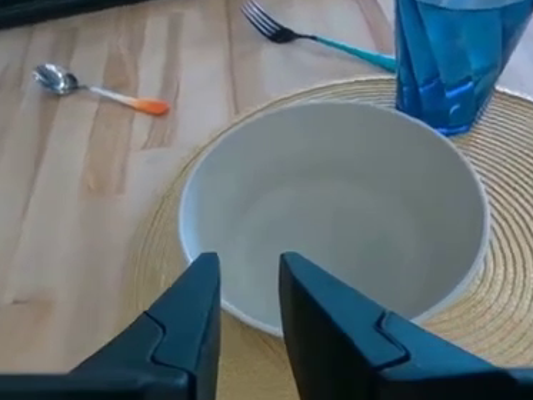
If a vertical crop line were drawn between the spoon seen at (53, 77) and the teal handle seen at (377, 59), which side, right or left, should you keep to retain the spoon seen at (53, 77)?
Left
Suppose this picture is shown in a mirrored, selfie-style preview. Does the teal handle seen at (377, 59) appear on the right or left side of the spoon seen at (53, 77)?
Left
